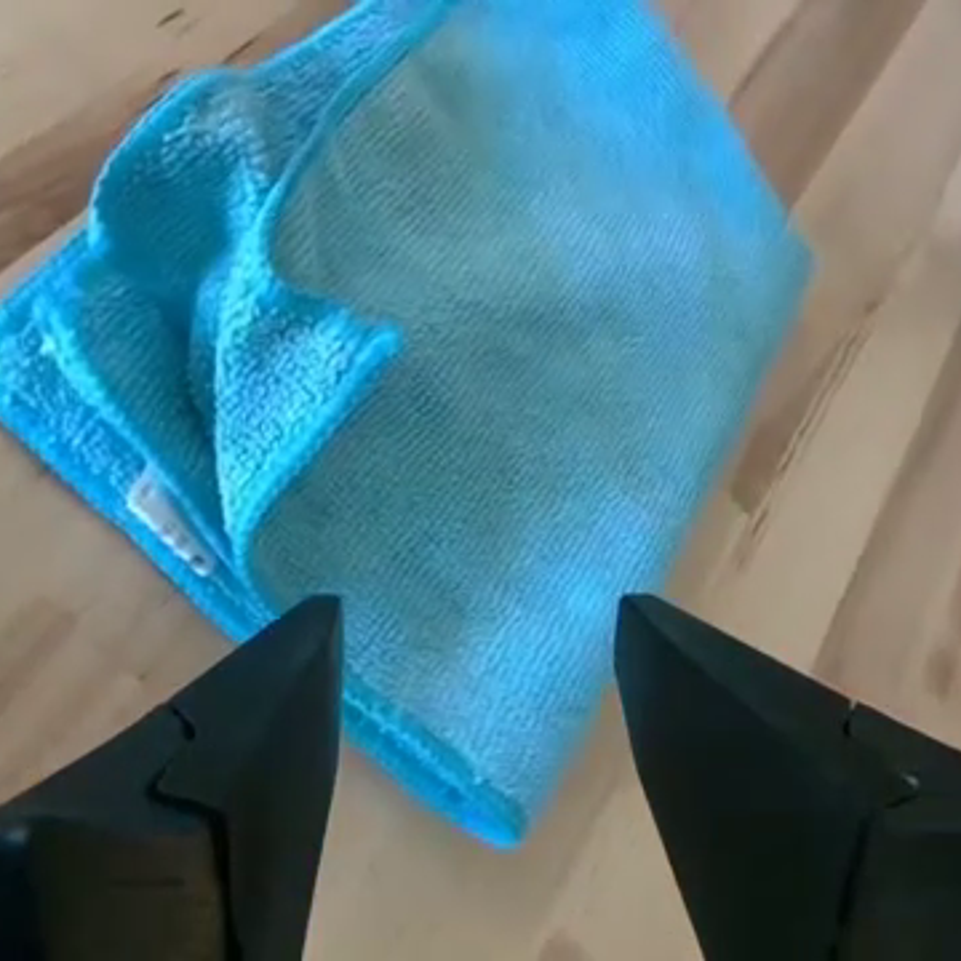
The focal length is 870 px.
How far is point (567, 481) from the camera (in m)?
0.196
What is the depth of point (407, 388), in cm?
18.1
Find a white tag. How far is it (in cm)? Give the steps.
Pixel: (150, 505)
Edges: (133, 484), (204, 574)
Size in pixels = √((204 - 133)² + (574 - 484)²) = 115 px
True size ≈ 2.0 cm
Distance = focal length · true size / size in pixels = 870 · 2.0 / 115 = 15.1 cm
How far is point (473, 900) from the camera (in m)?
0.185
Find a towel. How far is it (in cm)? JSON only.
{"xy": [383, 351], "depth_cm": 13.9}
